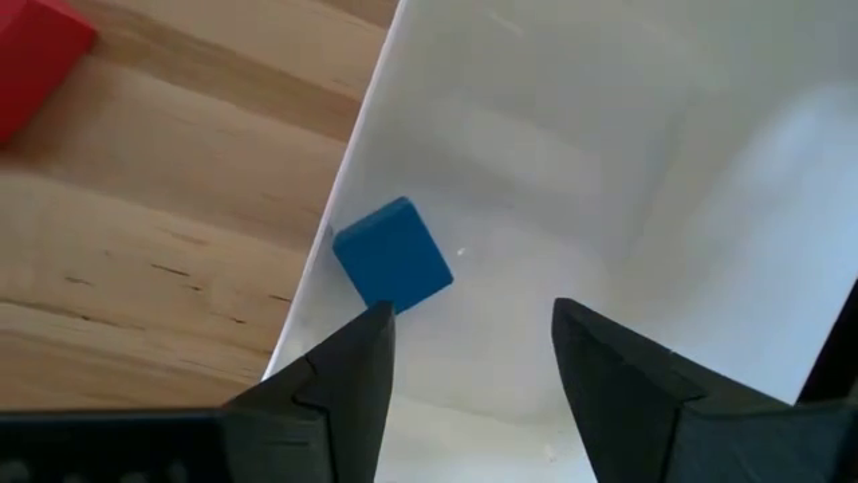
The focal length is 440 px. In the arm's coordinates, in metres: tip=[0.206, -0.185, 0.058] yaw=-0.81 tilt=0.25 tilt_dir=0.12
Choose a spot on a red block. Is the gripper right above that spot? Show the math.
Red block: pixel (46, 34)
Spot straight below the gripper: (450, 278)
Offset right in the picture ≈ -0.119 m
Offset up in the picture ≈ 0.075 m
Picture right, in the arm's axes = (cos(yaw), sin(yaw)) = (cos(-0.81), sin(-0.81)) = (0.689, -0.724)
Picture up, in the arm's axes = (-sin(yaw), cos(yaw)) = (0.724, 0.689)
Move = offset right * picture right + offset up * picture up = -0.119 * (0.689, -0.724) + 0.075 * (0.724, 0.689) = (-0.028, 0.138) m
New position = tip + move = (0.206, -0.185) + (-0.028, 0.138) = (0.178, -0.047) m
Length of the move = sqrt((-0.028)^2 + 0.138^2) = 0.141 m
Lined up (within 0.02 m)? 0.141 >= 0.02, so no
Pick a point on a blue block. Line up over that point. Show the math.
Blue block: pixel (385, 248)
Spot straight below the gripper: (450, 278)
Offset right in the picture ≈ -0.022 m
Offset up in the picture ≈ 0.010 m
Picture right, in the arm's axes = (cos(yaw), sin(yaw)) = (cos(-0.81), sin(-0.81)) = (0.689, -0.724)
Picture up, in the arm's axes = (-sin(yaw), cos(yaw)) = (0.724, 0.689)
Move = offset right * picture right + offset up * picture up = -0.022 * (0.689, -0.724) + 0.010 * (0.724, 0.689) = (-0.008, 0.023) m
New position = tip + move = (0.206, -0.185) + (-0.008, 0.023) = (0.198, -0.162) m
Length of the move = sqrt((-0.008)^2 + 0.023^2) = 0.024 m
Lined up before moving (within 0.02 m)? 0.024 >= 0.02, so no
